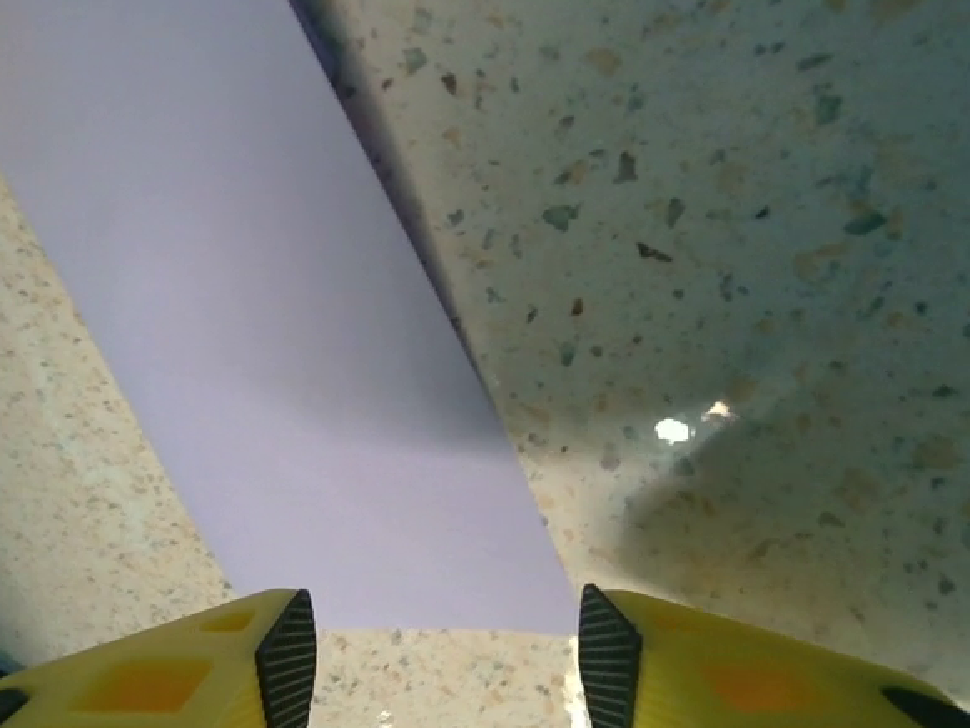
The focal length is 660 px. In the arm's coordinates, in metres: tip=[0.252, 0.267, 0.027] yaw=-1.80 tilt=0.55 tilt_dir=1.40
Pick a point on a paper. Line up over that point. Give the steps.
Paper: at (156, 112)
Spot straight below the gripper: (513, 535)
Error right in the picture ~ -0.068 m
Error up in the picture ~ 0.063 m
Picture right, in the arm's axes = (cos(yaw), sin(yaw)) = (cos(-1.80), sin(-1.80)) = (-0.227, -0.974)
Picture up, in the arm's axes = (-sin(yaw), cos(yaw)) = (0.974, -0.227)
Move = error right * picture right + error up * picture up = -0.068 * (-0.227, -0.974) + 0.063 * (0.974, -0.227) = (0.077, 0.052) m
New position = tip + move = (0.252, 0.267) + (0.077, 0.052) = (0.329, 0.319) m
Distance to move = sqrt(0.077**2 + 0.052**2) = 0.093 m
Lined up already (within 0.02 m)? 0.093 >= 0.02, so no
